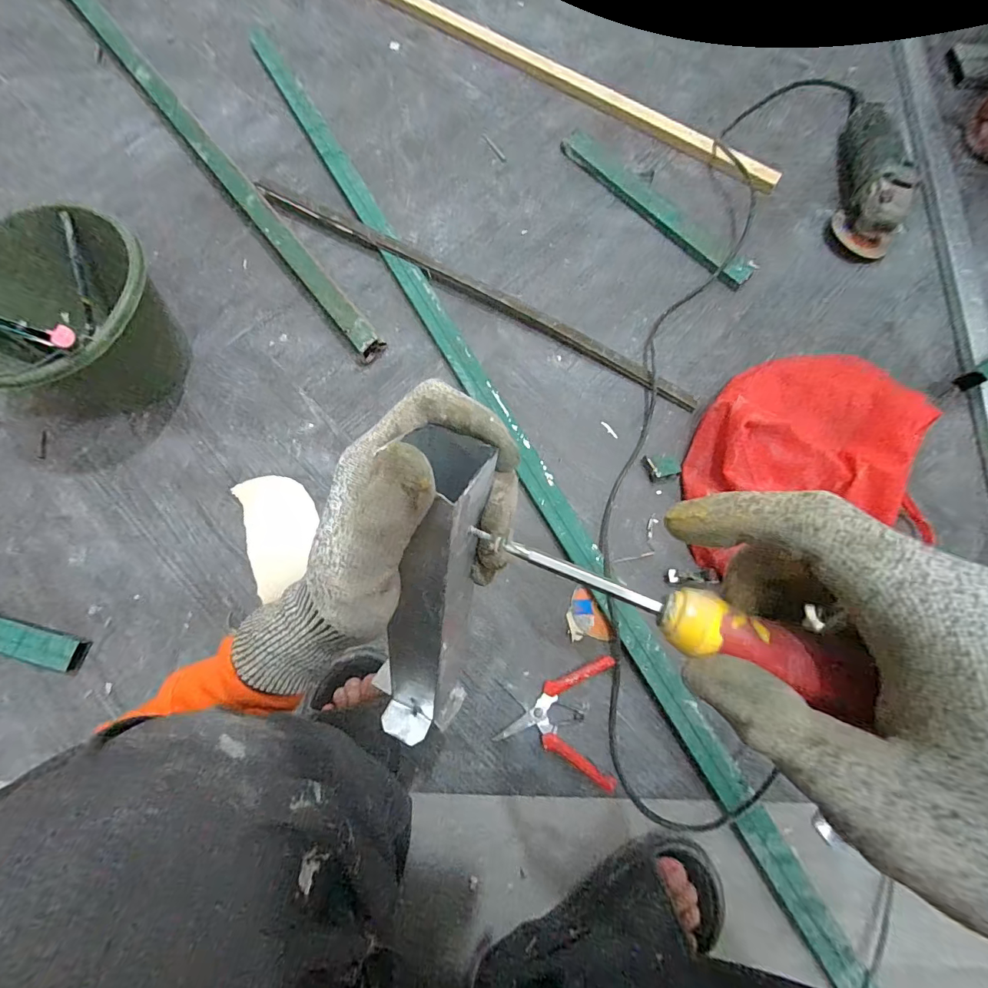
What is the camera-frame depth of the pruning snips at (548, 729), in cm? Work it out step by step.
Edges: (607, 656), (607, 794)
True size across the line of sight ≈ 16.8 cm
Size in the image = 794 − 656 = 138 px
Focal length ≈ 440 px
Distance from the camera = focal length × true size ÷ size in the image = 440 × 16.8 ÷ 138 = 53.6 cm
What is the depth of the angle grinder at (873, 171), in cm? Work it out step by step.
Edges: (880, 103), (865, 261)
True size across the line of sight ≈ 25.5 cm
Size in the image = √((880 − 865)² + (261 − 103)²) = 159 px
Distance from the camera = focal length × true size ÷ size in the image = 440 × 25.5 ÷ 159 = 70.6 cm
